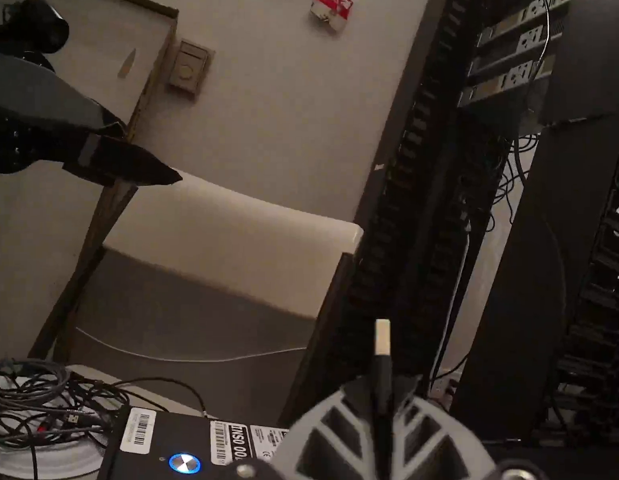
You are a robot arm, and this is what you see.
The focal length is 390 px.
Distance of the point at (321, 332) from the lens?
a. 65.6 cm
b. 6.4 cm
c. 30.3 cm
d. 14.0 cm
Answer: a
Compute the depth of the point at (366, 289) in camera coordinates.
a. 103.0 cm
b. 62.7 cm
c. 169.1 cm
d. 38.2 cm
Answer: a
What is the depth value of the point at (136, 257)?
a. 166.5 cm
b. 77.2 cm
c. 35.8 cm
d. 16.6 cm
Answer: b
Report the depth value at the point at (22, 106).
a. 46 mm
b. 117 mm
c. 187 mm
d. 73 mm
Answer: c
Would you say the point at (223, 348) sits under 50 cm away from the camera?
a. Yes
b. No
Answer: b
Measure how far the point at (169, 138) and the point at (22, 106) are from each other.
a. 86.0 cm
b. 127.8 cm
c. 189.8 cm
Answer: a
